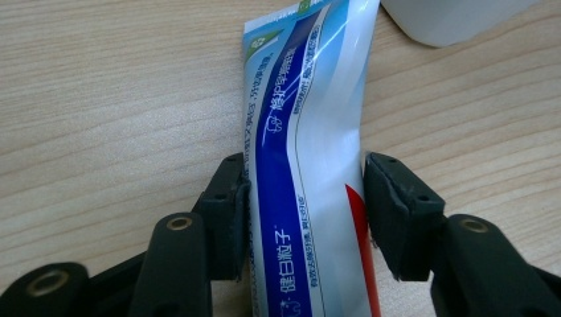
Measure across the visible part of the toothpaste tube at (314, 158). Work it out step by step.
Real size ~ 3.2 cm
Edge pixels: (245, 158), (359, 158)
Size in the image = 359 - 245 = 114 px
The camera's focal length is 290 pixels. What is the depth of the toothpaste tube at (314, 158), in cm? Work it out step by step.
Distance = focal length * real size / size in the image = 290 * 3.2 / 114 = 8.1 cm
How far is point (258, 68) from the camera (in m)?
0.087
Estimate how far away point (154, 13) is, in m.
0.124
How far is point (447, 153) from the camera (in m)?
0.122
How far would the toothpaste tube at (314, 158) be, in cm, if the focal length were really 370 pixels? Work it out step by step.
Distance = focal length * real size / size in the image = 370 * 3.2 / 114 = 10.4 cm
